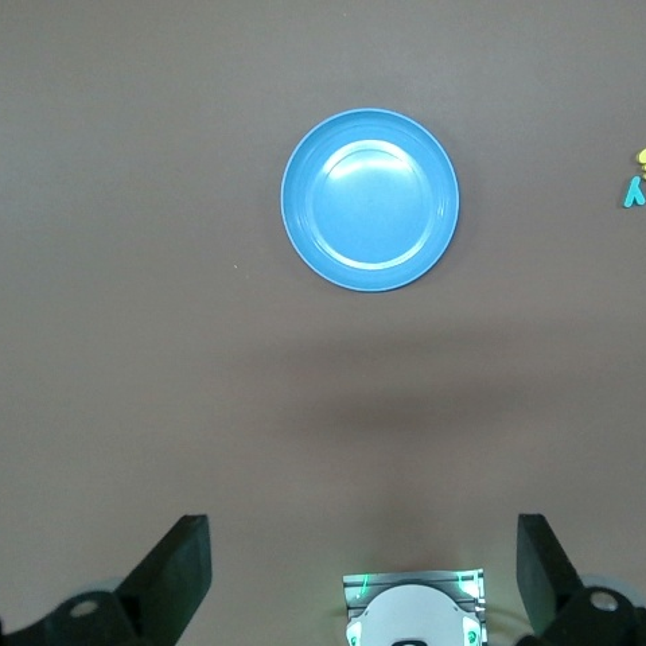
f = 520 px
the blue plate_width: 0.196 m
lens-to-blue plate distance: 0.590 m
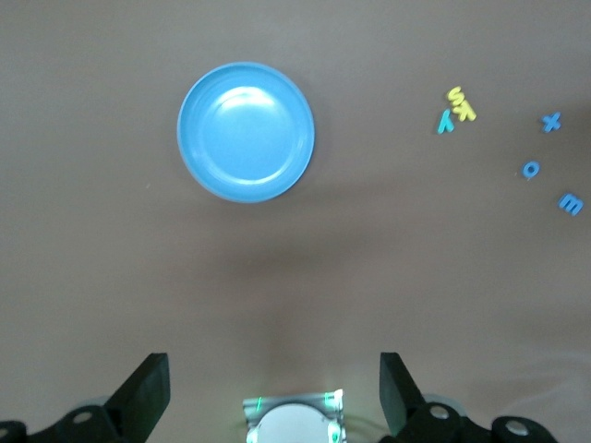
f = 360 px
lens-to-blue plate distance: 0.533 m
